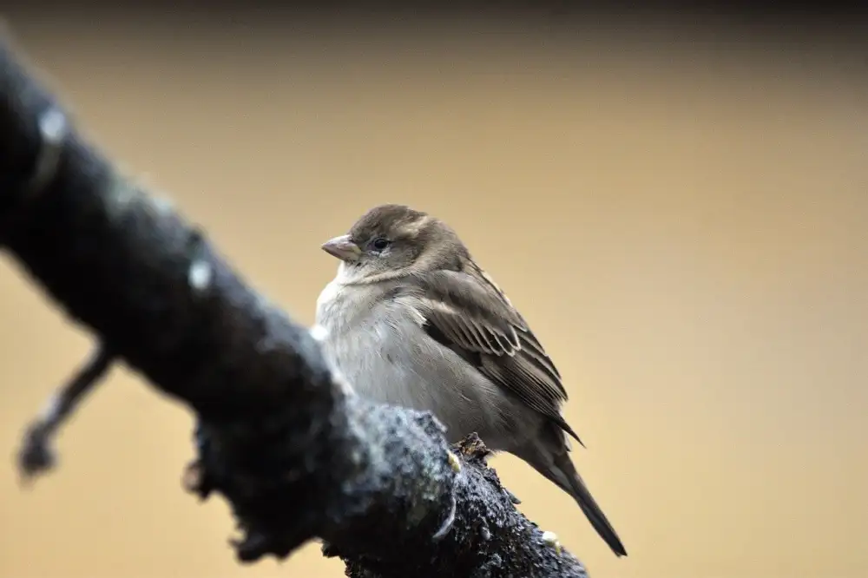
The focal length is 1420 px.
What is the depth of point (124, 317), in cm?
24.2
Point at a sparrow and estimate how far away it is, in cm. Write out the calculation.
Location: (444, 344)
Edges: (340, 238), (624, 553)
Size in pixels = √((624 − 340)² + (553 − 238)²) = 424 px
Actual size ≈ 13.0 cm
Depth = focal length × actual size ÷ size in pixels = 1420 × 13.0 ÷ 424 = 43.5 cm
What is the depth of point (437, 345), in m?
0.423
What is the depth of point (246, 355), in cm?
25.3
